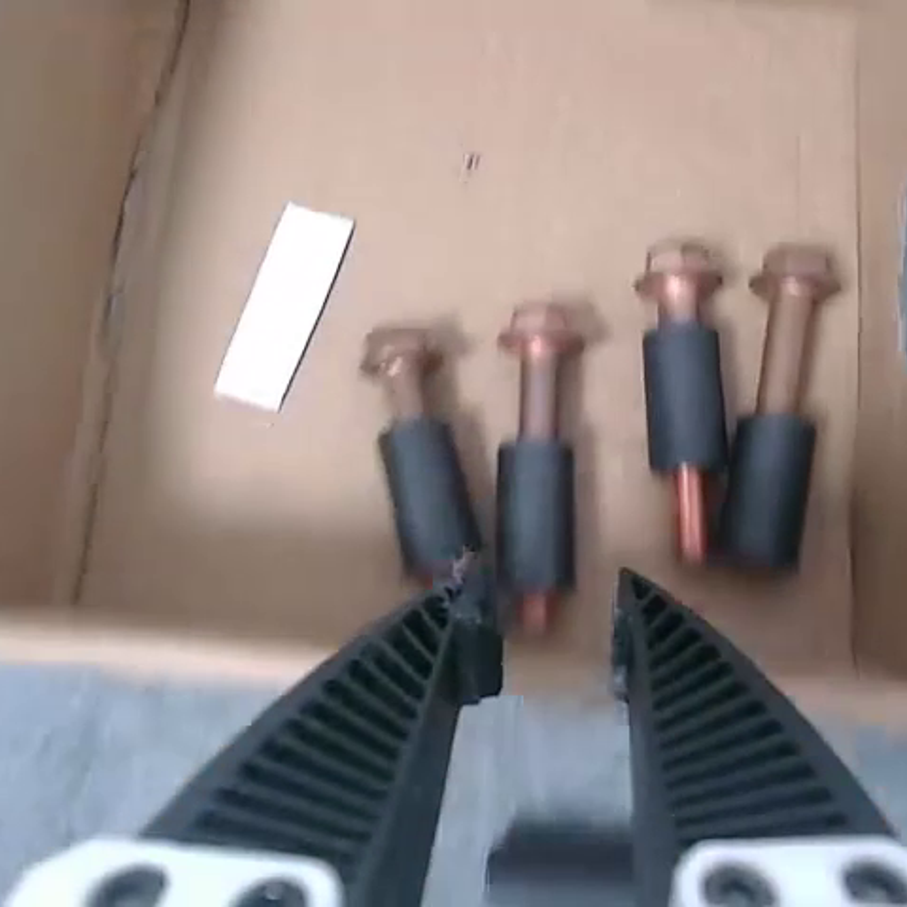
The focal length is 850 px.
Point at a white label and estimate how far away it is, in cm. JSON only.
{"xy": [286, 305], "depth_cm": 21.4}
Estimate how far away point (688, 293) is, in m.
0.201
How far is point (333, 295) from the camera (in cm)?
21.5
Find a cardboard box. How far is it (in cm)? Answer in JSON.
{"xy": [518, 114], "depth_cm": 22.5}
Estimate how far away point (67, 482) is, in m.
0.197
